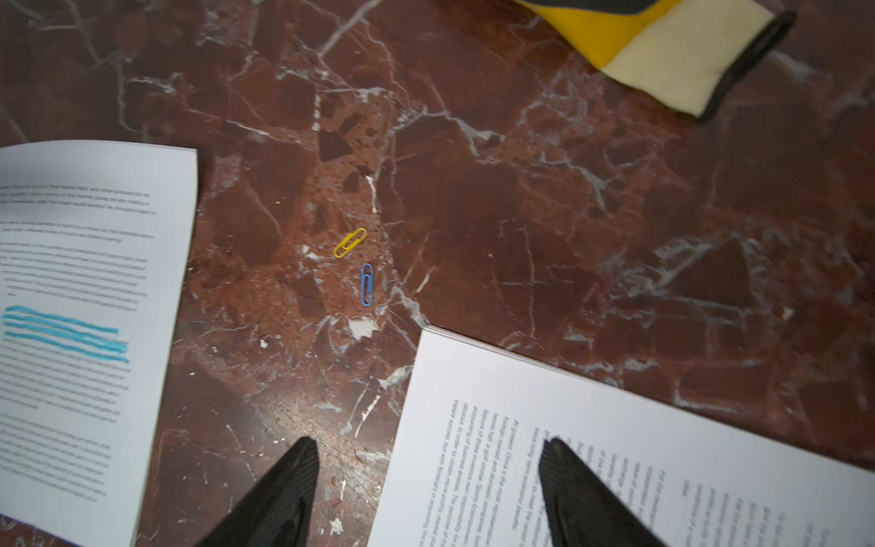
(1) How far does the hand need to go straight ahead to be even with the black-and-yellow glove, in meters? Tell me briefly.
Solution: Roughly 0.163 m.
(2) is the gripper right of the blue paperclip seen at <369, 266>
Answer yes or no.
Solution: yes
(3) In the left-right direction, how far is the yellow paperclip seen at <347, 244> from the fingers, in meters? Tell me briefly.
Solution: Around 0.060 m to the left.
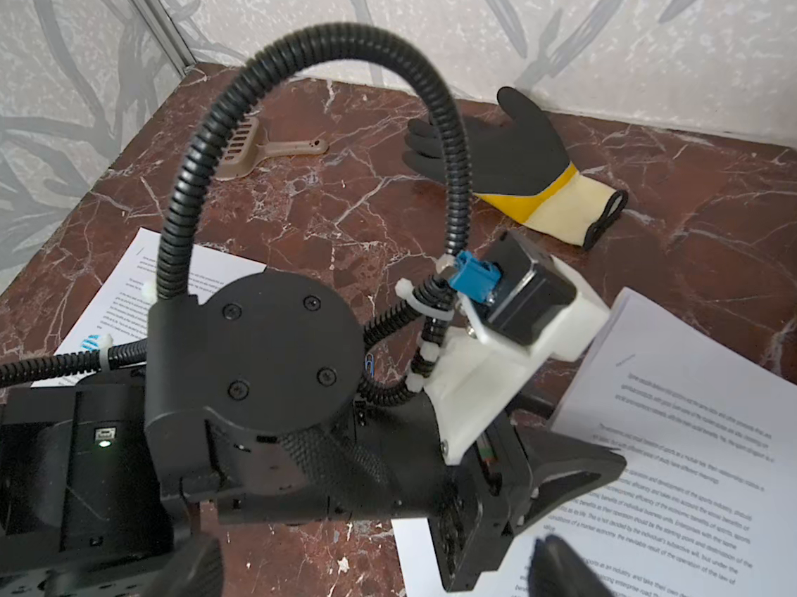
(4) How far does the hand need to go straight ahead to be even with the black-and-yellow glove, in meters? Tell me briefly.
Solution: Roughly 0.405 m.
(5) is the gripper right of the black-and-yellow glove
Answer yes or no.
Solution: no
